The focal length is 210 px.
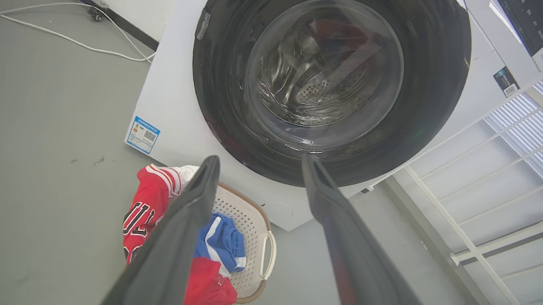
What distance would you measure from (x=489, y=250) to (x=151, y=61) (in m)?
2.371

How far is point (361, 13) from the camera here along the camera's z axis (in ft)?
1.149

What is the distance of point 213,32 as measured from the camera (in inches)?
14.13

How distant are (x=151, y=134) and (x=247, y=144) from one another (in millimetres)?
272

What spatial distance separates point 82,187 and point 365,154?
66.8 centimetres

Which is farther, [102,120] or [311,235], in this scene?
[311,235]

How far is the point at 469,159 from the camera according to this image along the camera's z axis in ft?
4.674

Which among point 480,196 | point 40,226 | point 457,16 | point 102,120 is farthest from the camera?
point 480,196

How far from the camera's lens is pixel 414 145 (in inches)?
16.82

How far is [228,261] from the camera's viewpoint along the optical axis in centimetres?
49.8

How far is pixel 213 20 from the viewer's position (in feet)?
1.136

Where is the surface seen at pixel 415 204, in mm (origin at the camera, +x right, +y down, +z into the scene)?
(1233, 488, 1704)

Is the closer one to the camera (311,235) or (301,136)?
(301,136)

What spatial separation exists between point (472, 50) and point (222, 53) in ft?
1.481

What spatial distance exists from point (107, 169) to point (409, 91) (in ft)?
2.390

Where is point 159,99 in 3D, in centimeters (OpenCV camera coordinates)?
(-25.6, -11.0, 48.7)

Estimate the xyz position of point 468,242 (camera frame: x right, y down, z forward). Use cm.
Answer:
(145.3, 70.6, 142.9)

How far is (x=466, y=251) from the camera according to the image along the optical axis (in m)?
1.446

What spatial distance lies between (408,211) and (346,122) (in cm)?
154.9

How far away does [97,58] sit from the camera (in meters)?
0.763

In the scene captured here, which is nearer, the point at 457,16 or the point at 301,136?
the point at 457,16

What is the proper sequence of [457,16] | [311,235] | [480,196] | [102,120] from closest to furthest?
[457,16], [102,120], [311,235], [480,196]

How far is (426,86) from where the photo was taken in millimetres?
367
